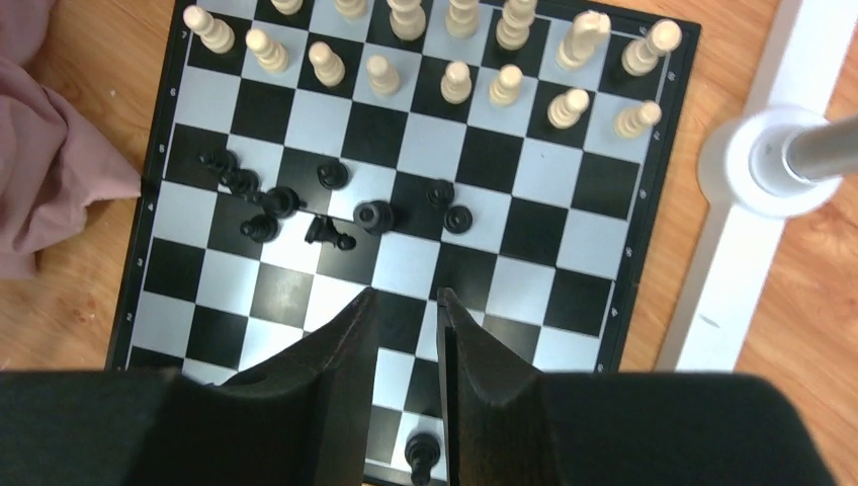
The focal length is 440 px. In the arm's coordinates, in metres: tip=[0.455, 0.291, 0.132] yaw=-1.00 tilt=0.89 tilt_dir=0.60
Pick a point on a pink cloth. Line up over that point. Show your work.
Pink cloth: at (64, 167)
Going straight down, the gripper lands at: (419, 279)
Error right in the picture: about -0.194 m
Error up in the picture: about 0.061 m
Picture right, in the arm's axes = (cos(yaw), sin(yaw)) = (cos(-1.00), sin(-1.00)) = (0.540, -0.841)
Picture up, in the arm's axes = (-sin(yaw), cos(yaw)) = (0.841, 0.540)
Move = error right * picture right + error up * picture up = -0.194 * (0.540, -0.841) + 0.061 * (0.841, 0.540) = (-0.053, 0.196) m
New position = tip + move = (0.455, 0.291) + (-0.053, 0.196) = (0.402, 0.487) m
Distance to move = sqrt((-0.053)^2 + 0.196^2) = 0.203 m
Lined up already (within 0.02 m)? 0.203 >= 0.02, so no
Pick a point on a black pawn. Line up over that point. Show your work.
Black pawn: at (421, 446)
Going straight down, the gripper lands at: (419, 279)
Error right in the picture: about 0.001 m
Error up in the picture: about -0.089 m
Picture right, in the arm's axes = (cos(yaw), sin(yaw)) = (cos(-1.00), sin(-1.00)) = (0.540, -0.841)
Picture up, in the arm's axes = (-sin(yaw), cos(yaw)) = (0.841, 0.540)
Move = error right * picture right + error up * picture up = 0.001 * (0.540, -0.841) + (-0.089) * (0.841, 0.540) = (-0.074, -0.049) m
New position = tip + move = (0.455, 0.291) + (-0.074, -0.049) = (0.381, 0.242) m
Distance to move = sqrt((-0.074)^2 + (-0.049)^2) = 0.089 m
Lined up already (within 0.02 m)? 0.089 >= 0.02, so no
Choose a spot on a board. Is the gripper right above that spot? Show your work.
Board: at (225, 296)
Going straight down, the gripper lands at: (419, 279)
Error right in the picture: about -0.109 m
Error up in the picture: about -0.009 m
Picture right, in the arm's axes = (cos(yaw), sin(yaw)) = (cos(-1.00), sin(-1.00)) = (0.540, -0.841)
Picture up, in the arm's axes = (-sin(yaw), cos(yaw)) = (0.841, 0.540)
Move = error right * picture right + error up * picture up = -0.109 * (0.540, -0.841) + (-0.009) * (0.841, 0.540) = (-0.066, 0.087) m
New position = tip + move = (0.455, 0.291) + (-0.066, 0.087) = (0.389, 0.378) m
Distance to move = sqrt((-0.066)^2 + 0.087^2) = 0.109 m
Lined up (within 0.02 m)? 0.109 >= 0.02, so no
